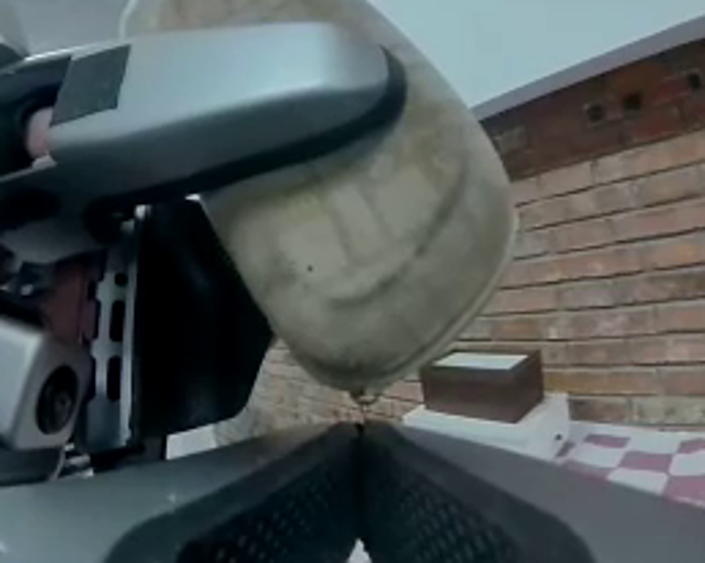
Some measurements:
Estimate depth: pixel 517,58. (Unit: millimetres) 673
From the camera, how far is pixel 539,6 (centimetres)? 61.9
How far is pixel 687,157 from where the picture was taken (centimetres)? 57.5
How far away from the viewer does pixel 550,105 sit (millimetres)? 754
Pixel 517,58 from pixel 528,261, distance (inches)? 16.5
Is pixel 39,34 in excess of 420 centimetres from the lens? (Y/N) N
